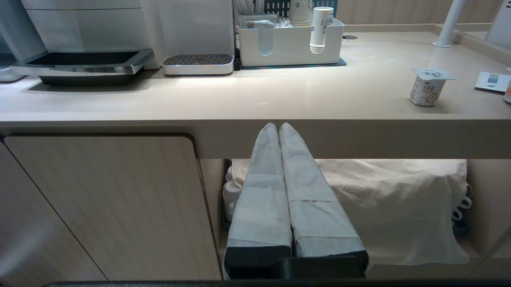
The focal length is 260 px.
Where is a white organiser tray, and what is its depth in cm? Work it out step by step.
Pixel: (292, 53)
Edge pixels: (291, 27), (294, 64)
Span in the image = √((294 - 291)² + (64 - 27)²) = 37 px
True span ≈ 9.5 cm
Distance = focal length × true span / span in the image = 260 × 9.5 / 37 = 66.8 cm
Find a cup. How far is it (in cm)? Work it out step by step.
Pixel: (298, 12)
Edge pixels: (289, 13), (312, 13)
Span in the image = 312 - 289 = 23 px
True span ≈ 6.4 cm
Distance = focal length × true span / span in the image = 260 × 6.4 / 23 = 72.3 cm
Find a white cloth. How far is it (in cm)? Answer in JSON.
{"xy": [400, 195], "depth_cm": 77.0}
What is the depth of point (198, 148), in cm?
54.9
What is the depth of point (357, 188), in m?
0.784
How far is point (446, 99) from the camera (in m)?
0.552
